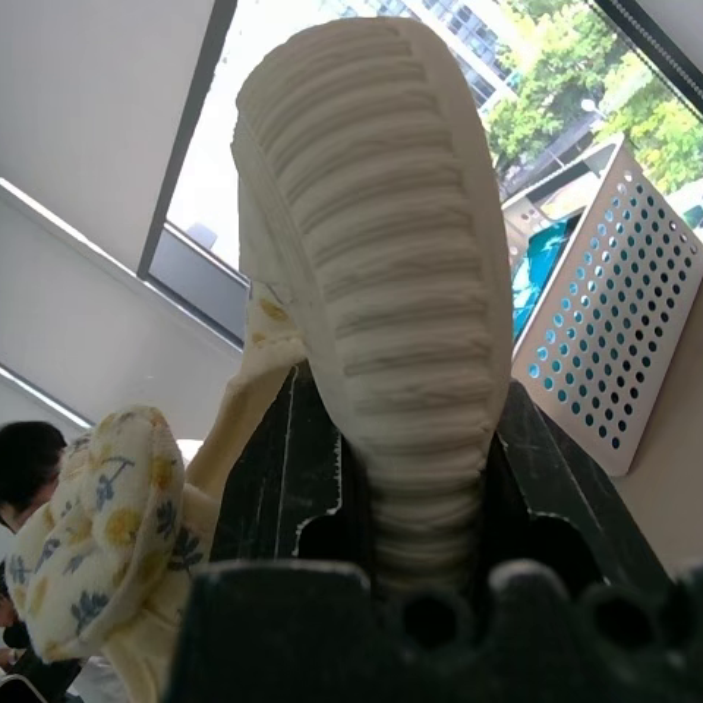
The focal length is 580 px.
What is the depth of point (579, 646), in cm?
5.1
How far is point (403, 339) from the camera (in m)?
0.06
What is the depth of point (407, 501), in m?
0.07
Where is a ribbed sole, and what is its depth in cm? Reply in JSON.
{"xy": [361, 150], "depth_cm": 6.3}
